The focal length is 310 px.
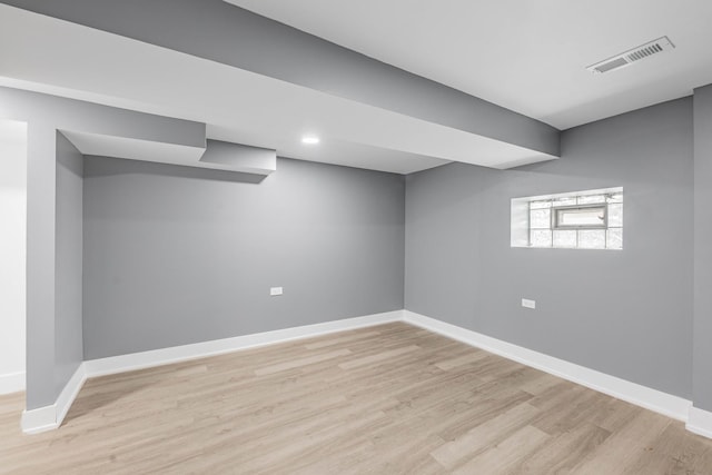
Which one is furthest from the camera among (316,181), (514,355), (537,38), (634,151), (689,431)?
(316,181)

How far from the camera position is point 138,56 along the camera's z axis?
1.40 meters

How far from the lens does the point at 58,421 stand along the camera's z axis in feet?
7.40

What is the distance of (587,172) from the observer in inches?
116

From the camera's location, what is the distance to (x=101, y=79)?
1.59 meters

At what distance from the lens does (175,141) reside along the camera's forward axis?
8.82 ft

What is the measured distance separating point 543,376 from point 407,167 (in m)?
3.14

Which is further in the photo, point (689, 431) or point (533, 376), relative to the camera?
point (533, 376)

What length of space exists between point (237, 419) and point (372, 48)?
2.75 m

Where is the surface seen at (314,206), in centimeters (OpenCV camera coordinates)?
(-59, -44, 435)

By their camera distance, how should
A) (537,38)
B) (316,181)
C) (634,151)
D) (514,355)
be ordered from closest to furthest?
1. (537,38)
2. (634,151)
3. (514,355)
4. (316,181)

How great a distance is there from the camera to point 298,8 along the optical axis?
4.85 ft

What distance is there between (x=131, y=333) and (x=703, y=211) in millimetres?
5115

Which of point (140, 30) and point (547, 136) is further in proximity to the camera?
point (547, 136)

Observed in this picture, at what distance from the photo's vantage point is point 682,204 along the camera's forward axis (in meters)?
2.40

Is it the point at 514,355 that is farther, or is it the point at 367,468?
the point at 514,355

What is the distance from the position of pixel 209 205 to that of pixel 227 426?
2390 mm

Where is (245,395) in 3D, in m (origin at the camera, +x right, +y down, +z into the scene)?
(-0.98, 1.39, 2.72)

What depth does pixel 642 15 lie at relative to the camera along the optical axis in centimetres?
152

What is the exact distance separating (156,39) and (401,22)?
1151 millimetres

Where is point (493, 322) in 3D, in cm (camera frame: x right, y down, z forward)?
(170, 105, 381)

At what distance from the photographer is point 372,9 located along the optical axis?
1484mm

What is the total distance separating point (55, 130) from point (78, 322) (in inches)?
69.3
